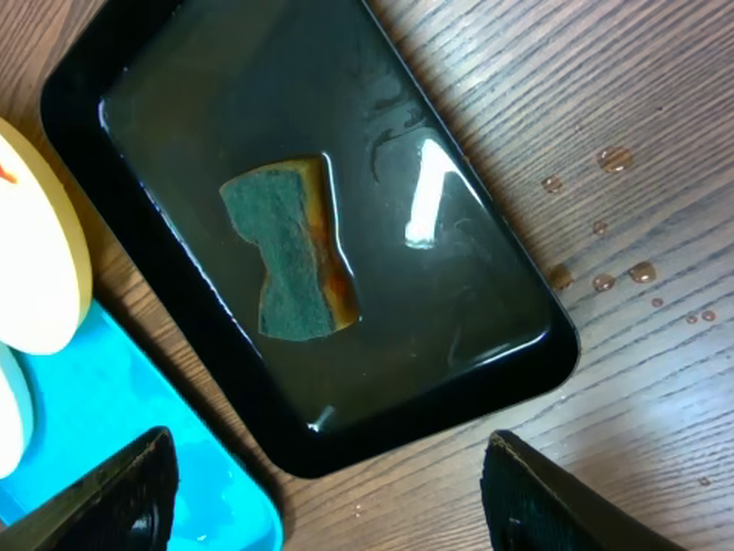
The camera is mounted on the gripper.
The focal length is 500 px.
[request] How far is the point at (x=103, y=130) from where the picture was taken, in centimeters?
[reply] 29.5 centimetres
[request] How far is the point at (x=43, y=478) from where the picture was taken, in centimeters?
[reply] 43.9 centimetres
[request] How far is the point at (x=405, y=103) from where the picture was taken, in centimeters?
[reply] 24.3 centimetres
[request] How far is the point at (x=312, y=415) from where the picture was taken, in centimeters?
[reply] 32.0 centimetres
